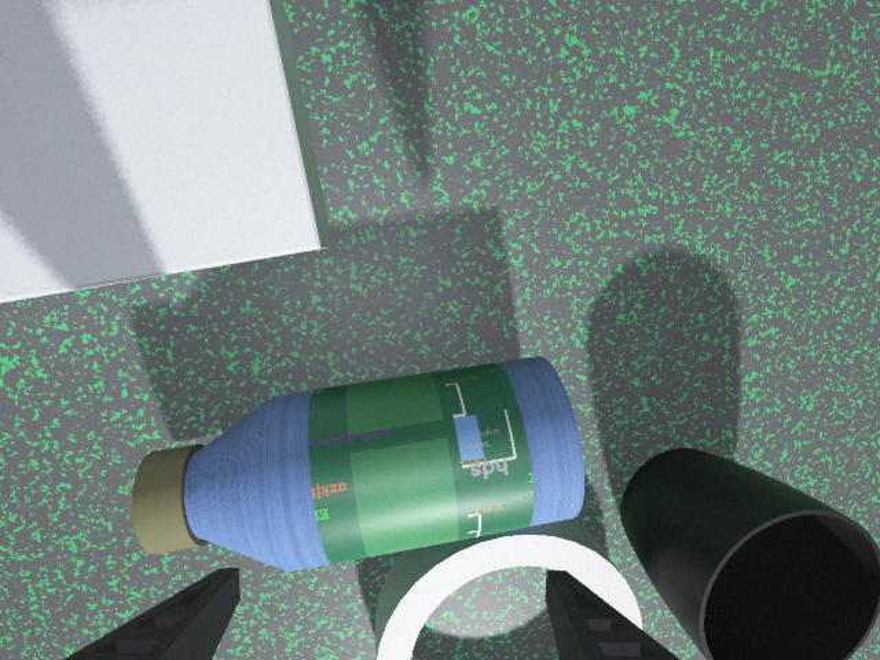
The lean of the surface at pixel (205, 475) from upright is 41 deg.
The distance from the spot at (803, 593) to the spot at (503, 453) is 13.1cm.
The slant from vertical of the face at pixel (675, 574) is 2 deg.
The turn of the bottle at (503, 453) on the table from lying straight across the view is 7 deg.
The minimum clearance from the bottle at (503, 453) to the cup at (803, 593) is 3.6cm.
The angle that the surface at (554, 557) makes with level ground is 0 deg.
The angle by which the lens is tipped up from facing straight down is 13 deg.
